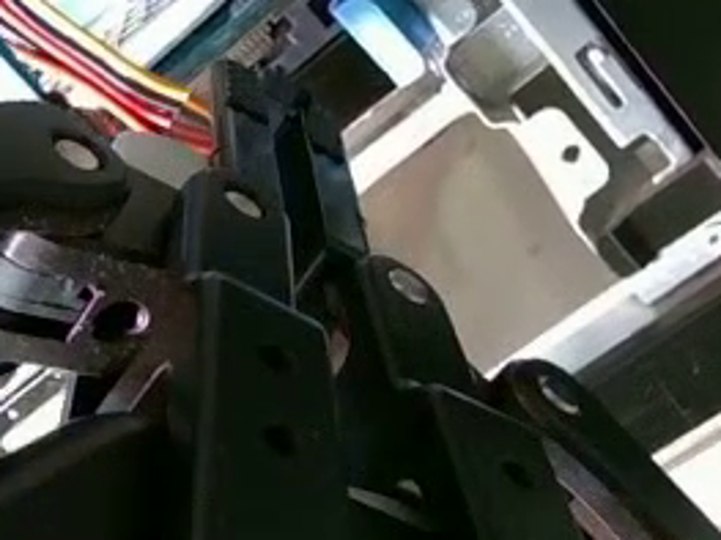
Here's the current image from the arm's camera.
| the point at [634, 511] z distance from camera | 11.7 cm. |
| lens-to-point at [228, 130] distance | 13.9 cm. |
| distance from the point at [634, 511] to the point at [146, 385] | 5.3 cm. |
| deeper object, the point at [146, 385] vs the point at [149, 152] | The point at [149, 152]. |
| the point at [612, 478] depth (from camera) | 11.9 cm. |
